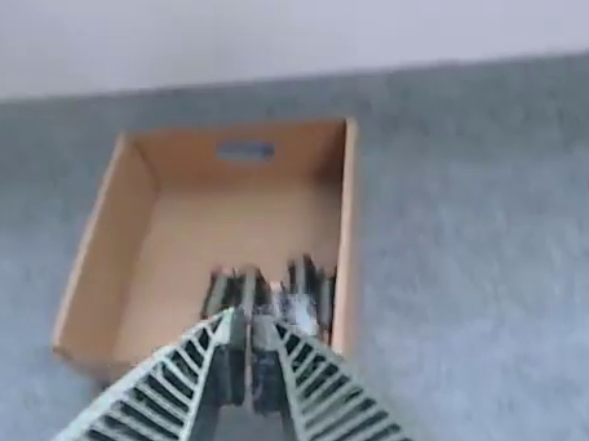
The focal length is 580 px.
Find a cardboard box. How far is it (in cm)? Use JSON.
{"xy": [194, 201], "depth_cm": 49.5}
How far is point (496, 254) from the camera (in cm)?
41.3
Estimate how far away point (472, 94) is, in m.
0.504
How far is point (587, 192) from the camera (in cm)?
42.7
